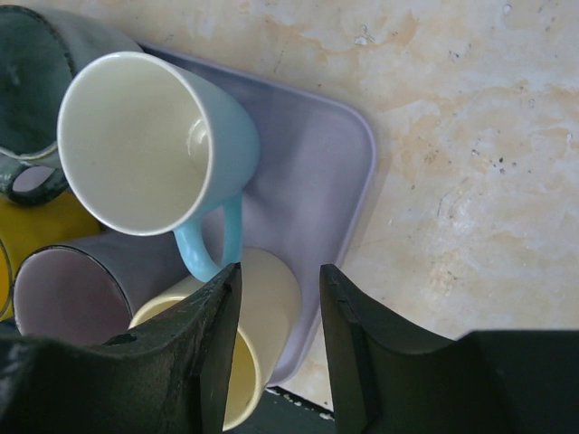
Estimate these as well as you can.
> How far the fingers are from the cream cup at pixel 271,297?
7.6 centimeters
